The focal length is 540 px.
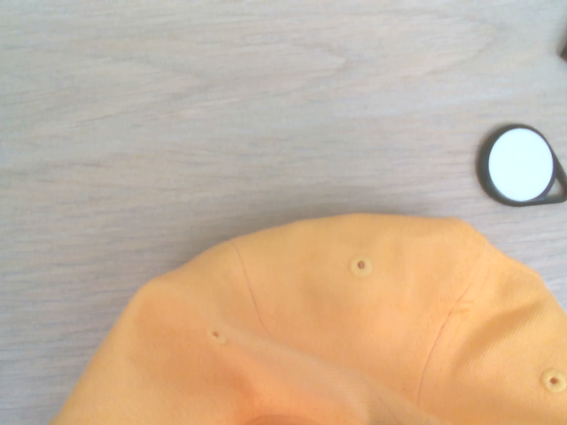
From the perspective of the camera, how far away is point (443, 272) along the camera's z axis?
0.608ft

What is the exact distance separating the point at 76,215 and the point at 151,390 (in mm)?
79

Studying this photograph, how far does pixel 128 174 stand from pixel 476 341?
139mm

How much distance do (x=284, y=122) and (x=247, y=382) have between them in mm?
104

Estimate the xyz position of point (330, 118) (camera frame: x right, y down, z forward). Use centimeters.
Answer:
(1.9, -3.7, 22.3)

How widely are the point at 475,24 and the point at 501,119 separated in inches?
1.69

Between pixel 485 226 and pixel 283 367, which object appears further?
pixel 485 226

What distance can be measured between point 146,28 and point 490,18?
0.147m

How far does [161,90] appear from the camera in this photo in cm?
20.9

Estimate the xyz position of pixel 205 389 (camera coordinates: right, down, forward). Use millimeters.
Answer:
(-24, 54, 161)

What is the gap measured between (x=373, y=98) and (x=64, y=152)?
125 mm

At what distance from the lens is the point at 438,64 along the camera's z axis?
23.3 centimetres

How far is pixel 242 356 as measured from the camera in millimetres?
165

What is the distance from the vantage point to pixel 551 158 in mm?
241

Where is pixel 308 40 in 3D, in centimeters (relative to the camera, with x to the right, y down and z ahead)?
(1.0, -6.9, 22.1)

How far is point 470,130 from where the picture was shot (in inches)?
9.30

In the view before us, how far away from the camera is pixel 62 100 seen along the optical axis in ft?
0.660

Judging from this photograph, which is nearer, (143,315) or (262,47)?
(143,315)

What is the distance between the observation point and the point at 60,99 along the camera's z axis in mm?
201

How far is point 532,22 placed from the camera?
242mm
